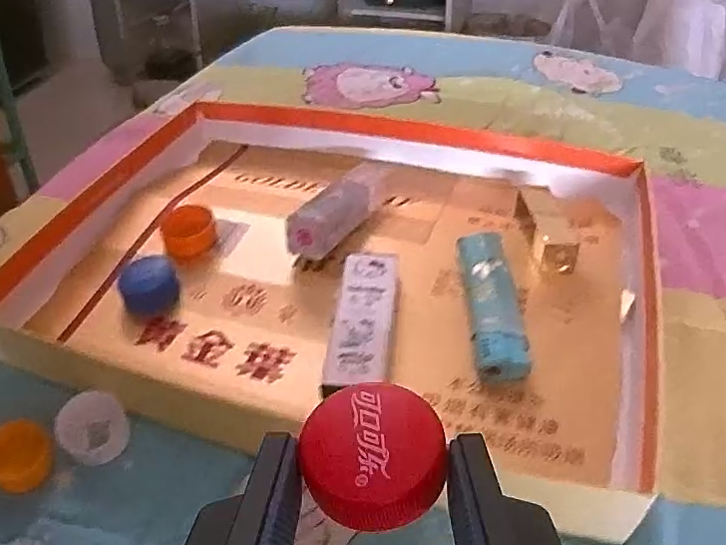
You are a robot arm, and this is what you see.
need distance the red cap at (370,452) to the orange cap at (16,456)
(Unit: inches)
6.9
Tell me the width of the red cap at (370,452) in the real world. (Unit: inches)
1.1
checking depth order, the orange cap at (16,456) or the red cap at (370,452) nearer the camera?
red cap
